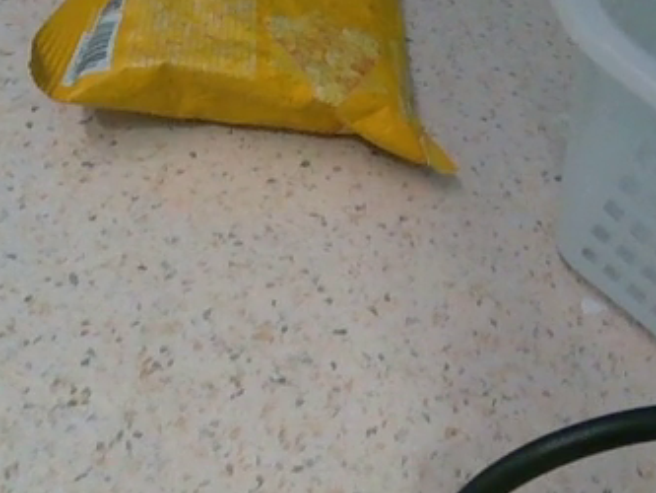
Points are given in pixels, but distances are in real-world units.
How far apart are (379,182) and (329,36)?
0.06 meters

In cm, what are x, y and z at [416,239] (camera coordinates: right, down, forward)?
(3.2, -0.2, 27.6)

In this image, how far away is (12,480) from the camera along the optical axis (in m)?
0.20

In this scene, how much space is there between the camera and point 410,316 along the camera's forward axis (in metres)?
0.25

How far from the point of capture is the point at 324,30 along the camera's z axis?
0.28 m

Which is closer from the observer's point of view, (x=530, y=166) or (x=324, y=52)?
(x=324, y=52)

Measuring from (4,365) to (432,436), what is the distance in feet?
0.40

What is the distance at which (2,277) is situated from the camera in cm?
23.8

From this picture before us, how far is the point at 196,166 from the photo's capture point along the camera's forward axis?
279mm

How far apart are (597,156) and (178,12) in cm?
14.9

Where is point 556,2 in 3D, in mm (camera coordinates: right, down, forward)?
(59, -63, 197)

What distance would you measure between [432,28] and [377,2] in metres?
0.05

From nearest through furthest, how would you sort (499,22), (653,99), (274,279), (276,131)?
1. (653,99)
2. (274,279)
3. (276,131)
4. (499,22)

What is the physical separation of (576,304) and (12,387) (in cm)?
18.3

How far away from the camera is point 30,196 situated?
259mm

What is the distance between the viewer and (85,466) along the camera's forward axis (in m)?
0.21

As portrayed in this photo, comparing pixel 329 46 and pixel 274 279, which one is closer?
pixel 274 279

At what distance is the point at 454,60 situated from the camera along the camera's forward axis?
0.35 m

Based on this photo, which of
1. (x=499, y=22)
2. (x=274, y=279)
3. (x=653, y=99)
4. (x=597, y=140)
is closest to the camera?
(x=653, y=99)

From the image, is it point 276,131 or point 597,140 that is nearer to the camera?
point 597,140

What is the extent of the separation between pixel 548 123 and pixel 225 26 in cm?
14.4

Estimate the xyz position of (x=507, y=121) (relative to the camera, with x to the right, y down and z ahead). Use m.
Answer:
(0.077, -0.053, 0.327)

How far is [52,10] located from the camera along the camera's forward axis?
1.037 feet
